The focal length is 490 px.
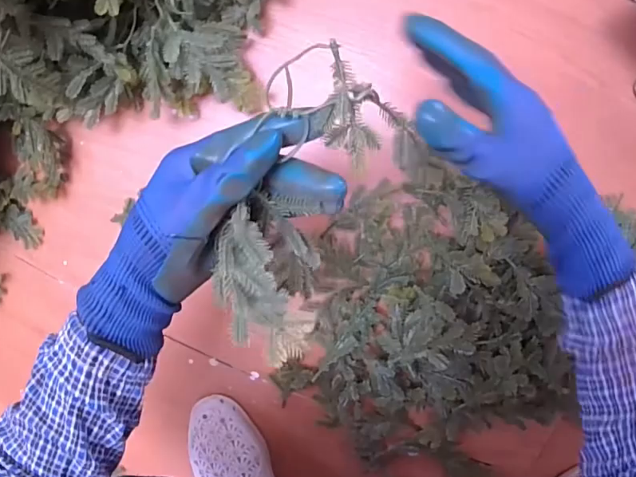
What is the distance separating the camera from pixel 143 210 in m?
0.280

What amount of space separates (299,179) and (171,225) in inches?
3.24

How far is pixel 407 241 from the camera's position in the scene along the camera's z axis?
1.539 ft

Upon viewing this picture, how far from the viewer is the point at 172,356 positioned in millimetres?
540

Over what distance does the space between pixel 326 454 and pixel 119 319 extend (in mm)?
335

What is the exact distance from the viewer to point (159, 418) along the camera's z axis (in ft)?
1.827

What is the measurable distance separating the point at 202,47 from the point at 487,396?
0.415m

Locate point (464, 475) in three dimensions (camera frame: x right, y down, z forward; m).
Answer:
(0.175, 0.276, 0.510)

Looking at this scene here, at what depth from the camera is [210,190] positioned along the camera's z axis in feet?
0.877

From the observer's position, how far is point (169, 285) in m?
0.290

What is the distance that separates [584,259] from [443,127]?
11.6cm

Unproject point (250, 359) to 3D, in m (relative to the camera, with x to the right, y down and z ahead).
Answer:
(-0.073, 0.132, 0.523)

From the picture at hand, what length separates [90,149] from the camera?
0.519 m

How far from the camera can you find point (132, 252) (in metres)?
0.276

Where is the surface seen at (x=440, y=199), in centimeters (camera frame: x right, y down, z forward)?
(11.3, -3.6, 44.6)

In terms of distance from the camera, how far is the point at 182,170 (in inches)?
11.28
